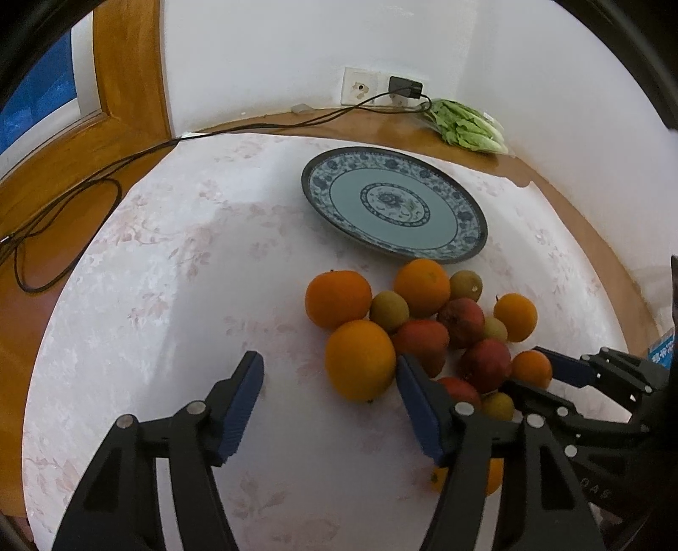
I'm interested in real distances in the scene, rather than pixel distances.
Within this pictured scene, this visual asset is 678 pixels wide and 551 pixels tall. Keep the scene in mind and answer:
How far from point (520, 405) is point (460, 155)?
1.381ft

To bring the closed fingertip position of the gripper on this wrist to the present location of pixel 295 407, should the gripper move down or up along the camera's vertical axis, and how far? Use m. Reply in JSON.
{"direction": "down", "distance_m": 0.024}

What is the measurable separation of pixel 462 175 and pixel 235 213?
30.3 centimetres

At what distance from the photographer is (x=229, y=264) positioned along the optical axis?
0.166 meters

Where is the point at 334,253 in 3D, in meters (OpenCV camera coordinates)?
(0.004, -0.026, 0.183)

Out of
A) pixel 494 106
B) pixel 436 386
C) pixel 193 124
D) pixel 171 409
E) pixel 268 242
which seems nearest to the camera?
pixel 436 386

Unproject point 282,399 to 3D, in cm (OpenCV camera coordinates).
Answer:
(-2.4, 5.5, 12.1)

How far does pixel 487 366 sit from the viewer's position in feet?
0.385

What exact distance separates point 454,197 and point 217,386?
269 mm

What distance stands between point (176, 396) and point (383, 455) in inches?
4.37

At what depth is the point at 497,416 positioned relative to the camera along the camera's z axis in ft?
0.354

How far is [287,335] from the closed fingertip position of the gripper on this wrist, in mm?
28

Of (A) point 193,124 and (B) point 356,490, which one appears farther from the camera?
(A) point 193,124

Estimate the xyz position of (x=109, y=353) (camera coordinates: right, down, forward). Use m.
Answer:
(-0.137, 0.040, 0.115)

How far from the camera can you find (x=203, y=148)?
27.2 cm

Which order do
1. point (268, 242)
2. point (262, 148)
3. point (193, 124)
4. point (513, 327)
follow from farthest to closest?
1. point (193, 124)
2. point (262, 148)
3. point (268, 242)
4. point (513, 327)

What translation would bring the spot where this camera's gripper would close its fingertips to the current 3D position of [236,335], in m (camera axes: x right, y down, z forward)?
(-0.052, -0.009, 0.008)

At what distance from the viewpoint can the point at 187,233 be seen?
7.04 inches

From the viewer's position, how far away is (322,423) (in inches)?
4.60

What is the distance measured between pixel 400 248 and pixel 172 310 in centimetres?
16.2

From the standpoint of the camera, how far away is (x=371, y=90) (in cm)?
43.1

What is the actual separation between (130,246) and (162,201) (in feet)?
0.193

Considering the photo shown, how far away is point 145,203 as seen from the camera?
196 millimetres

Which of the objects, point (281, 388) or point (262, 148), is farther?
point (262, 148)

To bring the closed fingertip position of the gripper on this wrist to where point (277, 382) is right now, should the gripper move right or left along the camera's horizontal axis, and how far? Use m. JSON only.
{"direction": "left", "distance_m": 0.026}

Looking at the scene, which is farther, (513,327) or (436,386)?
(513,327)

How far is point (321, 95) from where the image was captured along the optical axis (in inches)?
15.80
